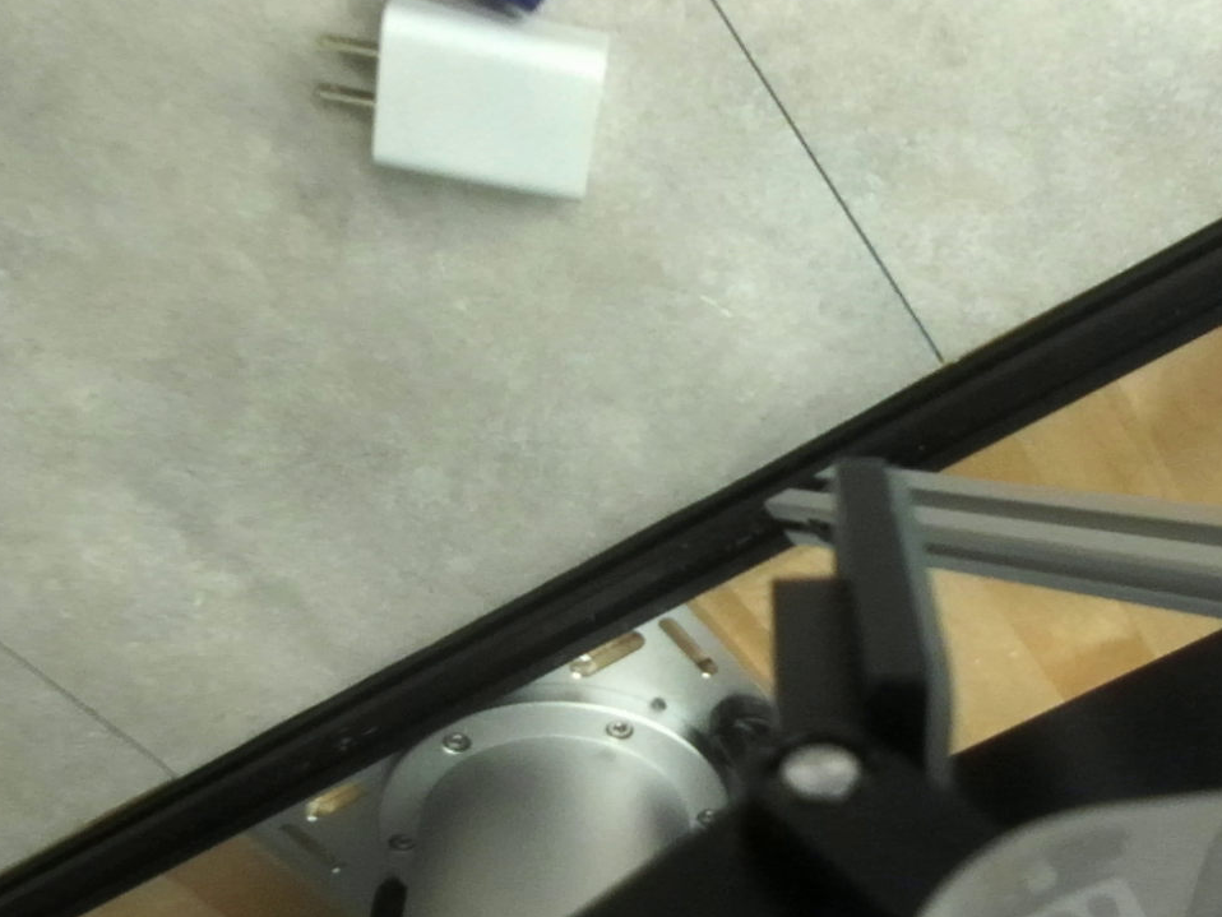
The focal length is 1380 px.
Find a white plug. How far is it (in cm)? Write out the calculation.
Position in the image: (489, 80)
Endpoints: (443, 175), (472, 13)
Apparent size = √((472 - 443)² + (175 - 13)²) = 165 px
True size ≈ 3.9 cm
Distance from the camera = focal length × true size / apparent size = 1380 × 3.9 / 165 = 32.6 cm
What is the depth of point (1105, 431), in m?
0.423
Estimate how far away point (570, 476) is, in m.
0.418
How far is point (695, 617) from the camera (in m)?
0.450
